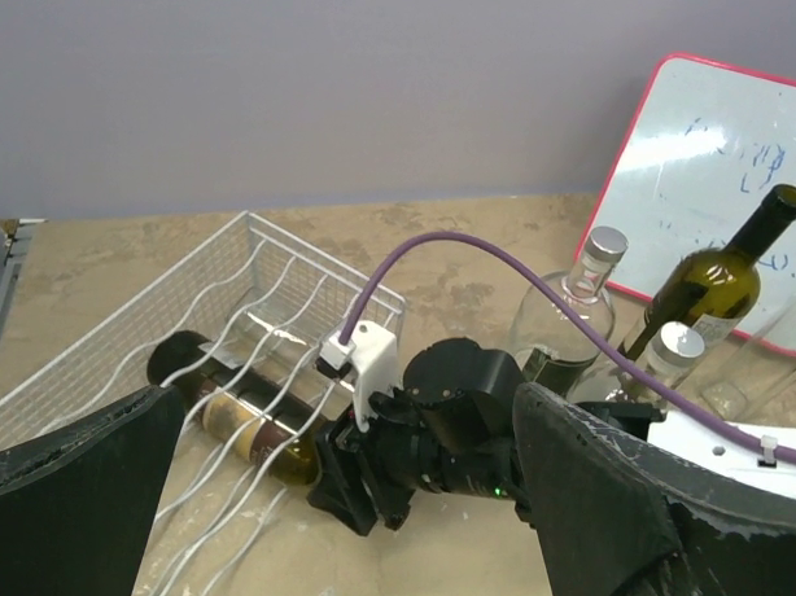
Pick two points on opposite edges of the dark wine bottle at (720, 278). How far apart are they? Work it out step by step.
Actual size ≈ 7.0 cm
Edges: (689, 255), (754, 303)
Apparent size = √((754 - 689)² + (303 - 255)²) = 81 px
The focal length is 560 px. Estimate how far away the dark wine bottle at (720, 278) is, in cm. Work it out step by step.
Depth = focal length · actual size / apparent size = 560 · 7.0 / 81 = 48.4 cm
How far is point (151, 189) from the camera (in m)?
0.760
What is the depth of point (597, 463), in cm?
9.5
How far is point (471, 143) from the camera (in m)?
0.795
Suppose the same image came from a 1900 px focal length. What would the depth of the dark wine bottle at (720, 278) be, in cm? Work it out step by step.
Depth = focal length · actual size / apparent size = 1900 · 7.0 / 81 = 164.2 cm
